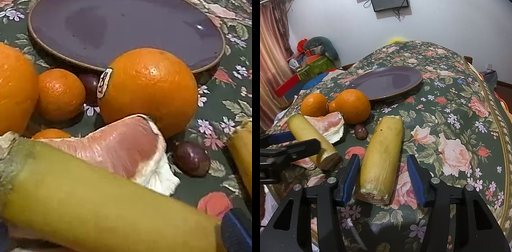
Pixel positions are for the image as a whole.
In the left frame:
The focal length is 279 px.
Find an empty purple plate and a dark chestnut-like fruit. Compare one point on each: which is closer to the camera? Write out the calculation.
Empty purple plate: at (125, 24), depth ≈ 27.8 cm
Dark chestnut-like fruit: at (190, 157), depth ≈ 17.1 cm
Comparison: 17.1 < 27.8
Answer: dark chestnut-like fruit
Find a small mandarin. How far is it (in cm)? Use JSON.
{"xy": [61, 94], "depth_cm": 17.6}
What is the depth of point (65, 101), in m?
0.18
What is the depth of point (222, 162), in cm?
18.5
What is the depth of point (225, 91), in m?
0.23
